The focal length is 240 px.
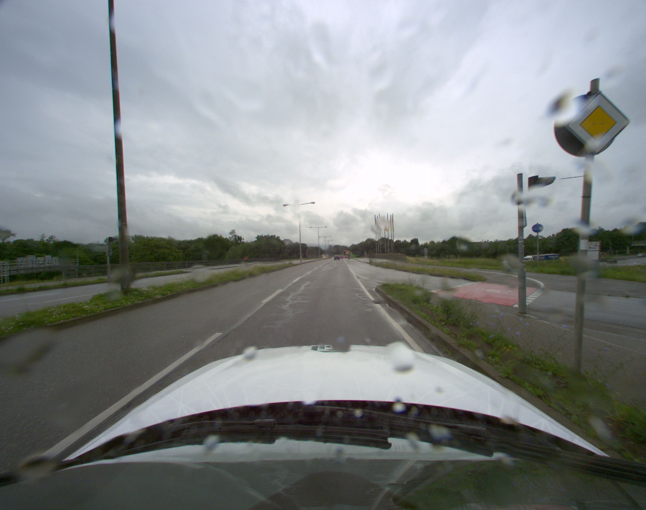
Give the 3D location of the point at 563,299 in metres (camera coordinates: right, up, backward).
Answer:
(8.08, -1.56, -8.29)

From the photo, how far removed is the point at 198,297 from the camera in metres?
8.69

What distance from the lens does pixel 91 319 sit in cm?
571

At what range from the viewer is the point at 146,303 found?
294 inches

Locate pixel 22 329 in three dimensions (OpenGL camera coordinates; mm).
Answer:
(-5737, -1410, -4544)

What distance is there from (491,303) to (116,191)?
12.0m

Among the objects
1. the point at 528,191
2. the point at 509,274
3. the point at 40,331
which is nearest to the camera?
the point at 40,331

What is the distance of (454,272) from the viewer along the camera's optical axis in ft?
54.9

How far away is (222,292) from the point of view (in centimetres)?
983

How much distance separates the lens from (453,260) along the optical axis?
26942mm

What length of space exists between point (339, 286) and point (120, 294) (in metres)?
7.80

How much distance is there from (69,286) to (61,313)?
1583 cm

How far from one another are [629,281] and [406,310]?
1383cm

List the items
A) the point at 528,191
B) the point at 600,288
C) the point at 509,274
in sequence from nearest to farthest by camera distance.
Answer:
1. the point at 528,191
2. the point at 600,288
3. the point at 509,274

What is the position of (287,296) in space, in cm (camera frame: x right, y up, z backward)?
(-140, -149, -844)

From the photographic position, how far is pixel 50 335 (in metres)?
4.75

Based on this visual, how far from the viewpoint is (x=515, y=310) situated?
20.4 ft

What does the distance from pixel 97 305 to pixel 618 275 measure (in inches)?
872

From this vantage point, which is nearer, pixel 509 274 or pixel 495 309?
pixel 495 309

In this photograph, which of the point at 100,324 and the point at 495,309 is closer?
the point at 100,324

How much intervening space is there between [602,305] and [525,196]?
4.68m

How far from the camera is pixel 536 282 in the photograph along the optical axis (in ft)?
40.9

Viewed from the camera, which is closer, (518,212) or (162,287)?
(518,212)
